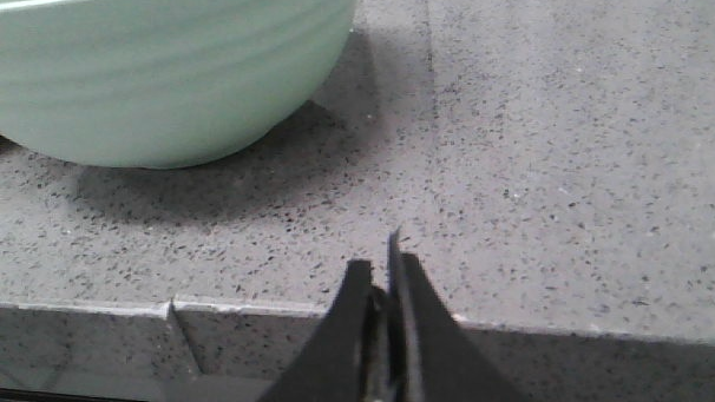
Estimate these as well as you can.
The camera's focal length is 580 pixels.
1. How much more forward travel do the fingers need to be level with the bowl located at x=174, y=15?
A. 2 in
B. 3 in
B
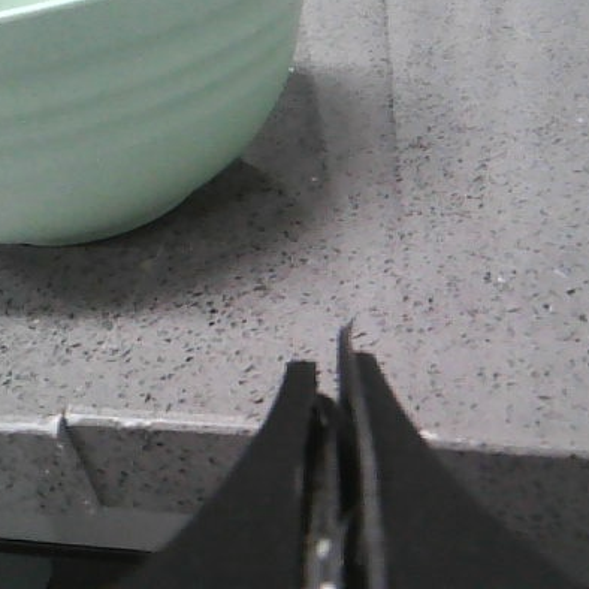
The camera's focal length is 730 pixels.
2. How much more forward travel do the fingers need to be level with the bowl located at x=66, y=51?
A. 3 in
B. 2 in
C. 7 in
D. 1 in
A
